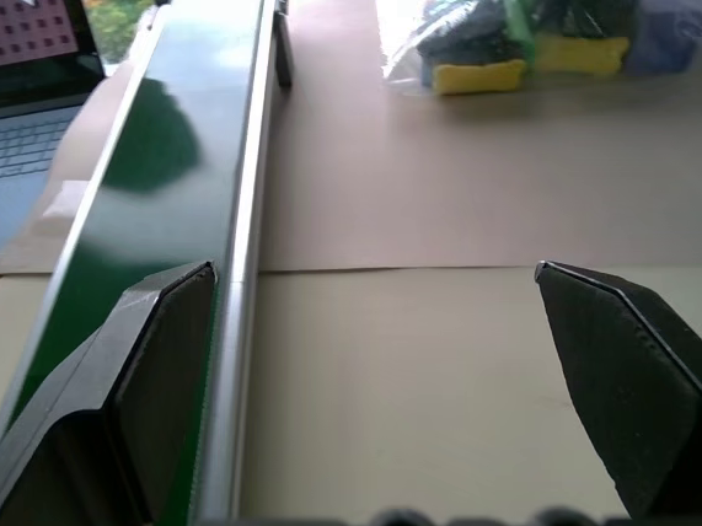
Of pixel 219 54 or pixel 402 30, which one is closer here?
pixel 219 54

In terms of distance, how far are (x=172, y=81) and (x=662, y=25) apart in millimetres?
356

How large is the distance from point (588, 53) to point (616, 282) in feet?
1.202

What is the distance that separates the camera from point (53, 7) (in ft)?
1.289

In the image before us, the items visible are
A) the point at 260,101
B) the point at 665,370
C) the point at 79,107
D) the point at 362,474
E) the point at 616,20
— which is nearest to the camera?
the point at 665,370

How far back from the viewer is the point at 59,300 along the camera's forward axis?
0.212 m

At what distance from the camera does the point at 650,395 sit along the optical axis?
2.75 inches

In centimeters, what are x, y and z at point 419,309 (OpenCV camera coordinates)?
(3.8, 2.6, 27.4)

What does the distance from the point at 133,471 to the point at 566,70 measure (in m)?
0.426

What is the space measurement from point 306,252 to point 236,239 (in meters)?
0.081

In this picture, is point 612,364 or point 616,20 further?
point 616,20

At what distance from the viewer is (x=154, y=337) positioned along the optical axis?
0.229ft

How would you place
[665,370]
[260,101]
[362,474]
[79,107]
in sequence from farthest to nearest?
[79,107], [260,101], [362,474], [665,370]

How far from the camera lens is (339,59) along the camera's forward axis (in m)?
0.448

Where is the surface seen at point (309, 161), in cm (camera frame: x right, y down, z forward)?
(-3.2, -7.6, 36.3)

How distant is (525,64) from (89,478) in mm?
404

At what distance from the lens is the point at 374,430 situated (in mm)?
232

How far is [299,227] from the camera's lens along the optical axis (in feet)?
1.053

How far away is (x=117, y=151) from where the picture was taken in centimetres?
27.5

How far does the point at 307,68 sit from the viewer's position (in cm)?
44.5

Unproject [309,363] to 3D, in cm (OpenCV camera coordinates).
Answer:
(-2.2, 5.3, 25.8)

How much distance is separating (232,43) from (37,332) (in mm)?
237

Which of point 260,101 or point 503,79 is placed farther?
point 503,79
